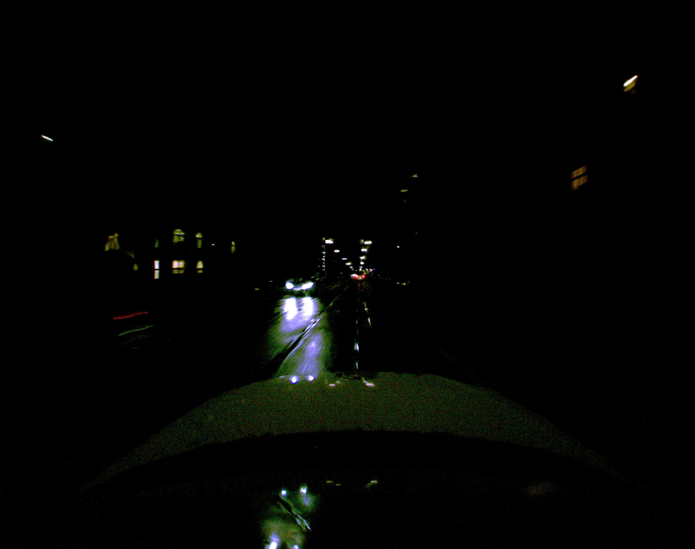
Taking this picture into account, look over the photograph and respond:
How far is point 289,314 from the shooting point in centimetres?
993

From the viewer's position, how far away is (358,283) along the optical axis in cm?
5956

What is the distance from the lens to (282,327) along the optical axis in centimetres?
745

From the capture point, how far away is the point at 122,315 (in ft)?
15.4

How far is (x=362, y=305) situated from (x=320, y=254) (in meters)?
49.1

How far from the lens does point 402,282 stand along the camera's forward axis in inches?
1167

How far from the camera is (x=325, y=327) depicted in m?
7.65

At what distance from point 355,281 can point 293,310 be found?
160 ft

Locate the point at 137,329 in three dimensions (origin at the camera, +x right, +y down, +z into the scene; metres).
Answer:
(-4.12, 1.08, 5.00)

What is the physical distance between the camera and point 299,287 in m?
21.0

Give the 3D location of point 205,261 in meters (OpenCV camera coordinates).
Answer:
(-18.66, -1.40, 33.07)

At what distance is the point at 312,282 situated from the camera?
70.6ft

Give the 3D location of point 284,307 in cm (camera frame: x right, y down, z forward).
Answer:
(-323, 161, 1228)

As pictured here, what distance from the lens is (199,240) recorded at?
32233 mm

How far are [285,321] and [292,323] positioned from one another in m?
0.45
